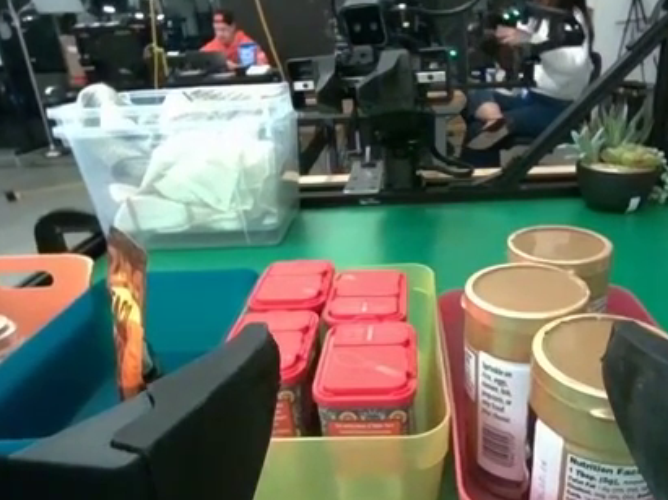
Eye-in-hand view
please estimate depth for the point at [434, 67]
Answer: ~21.3 inches
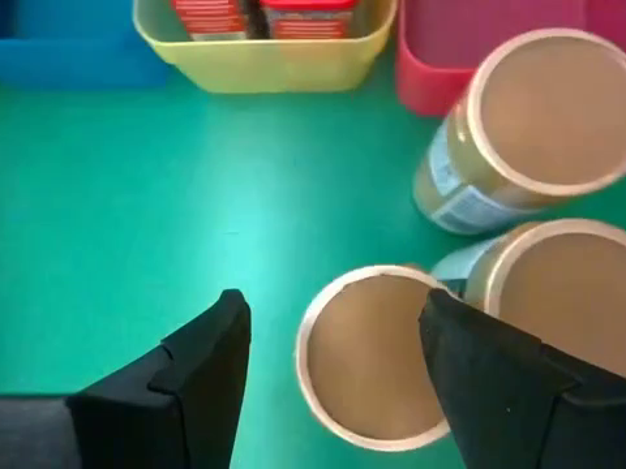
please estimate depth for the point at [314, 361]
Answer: ~5.5 inches
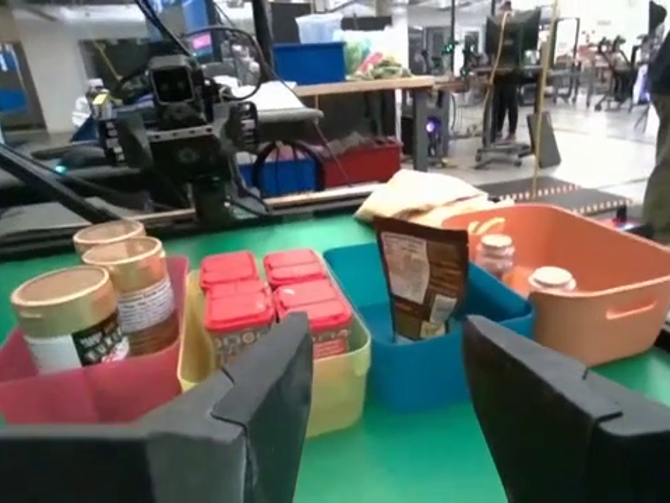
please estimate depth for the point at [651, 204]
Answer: ~96.4 inches
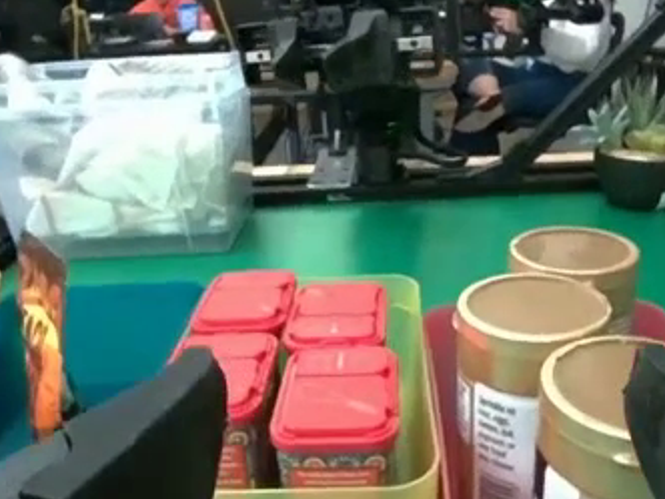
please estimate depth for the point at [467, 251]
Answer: ~26.9 inches
